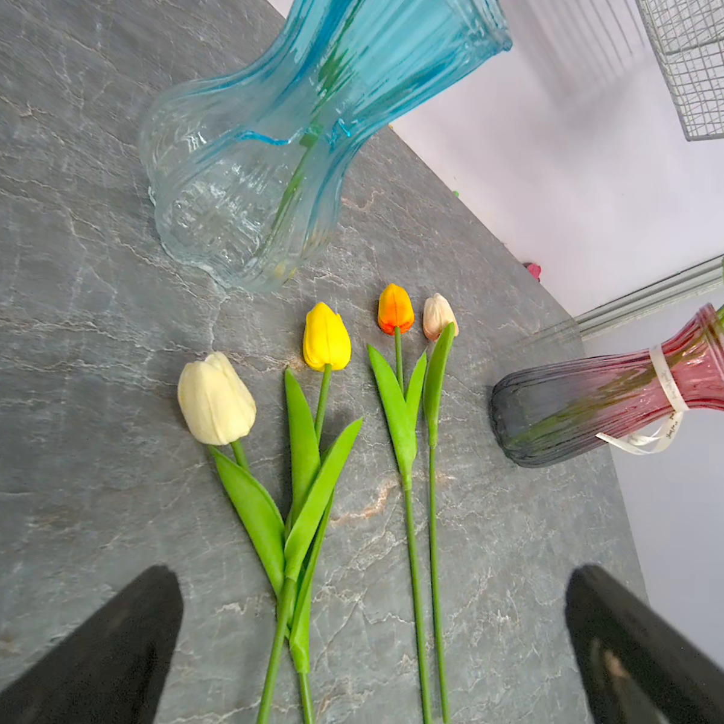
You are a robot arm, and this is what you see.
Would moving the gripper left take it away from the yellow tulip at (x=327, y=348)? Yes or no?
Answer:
No
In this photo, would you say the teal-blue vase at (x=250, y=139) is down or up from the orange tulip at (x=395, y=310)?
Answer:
Up
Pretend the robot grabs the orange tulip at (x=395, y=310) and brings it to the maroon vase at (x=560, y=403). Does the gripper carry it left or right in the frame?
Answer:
Right
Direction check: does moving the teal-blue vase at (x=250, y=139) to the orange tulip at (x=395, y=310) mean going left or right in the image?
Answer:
Right
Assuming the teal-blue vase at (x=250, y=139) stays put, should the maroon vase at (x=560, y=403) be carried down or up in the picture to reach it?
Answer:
Up
